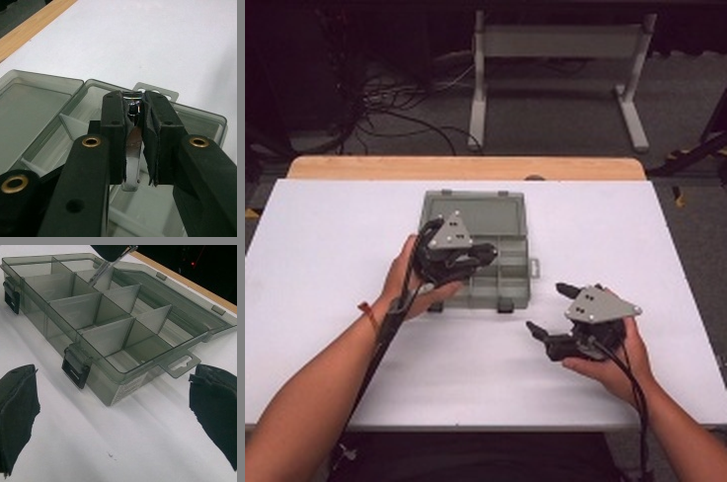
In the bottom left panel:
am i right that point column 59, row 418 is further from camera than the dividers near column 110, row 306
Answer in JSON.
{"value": false}
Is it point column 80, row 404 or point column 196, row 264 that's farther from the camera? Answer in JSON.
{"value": "point column 196, row 264"}
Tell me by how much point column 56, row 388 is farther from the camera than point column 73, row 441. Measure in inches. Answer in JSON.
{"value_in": 1.0}
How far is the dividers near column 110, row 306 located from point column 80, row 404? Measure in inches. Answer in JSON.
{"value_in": 4.2}
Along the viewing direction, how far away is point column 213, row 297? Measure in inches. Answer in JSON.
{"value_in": 18.4}
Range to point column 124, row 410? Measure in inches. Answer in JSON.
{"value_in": 6.9}
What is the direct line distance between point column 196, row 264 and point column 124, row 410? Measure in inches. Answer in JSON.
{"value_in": 76.9}
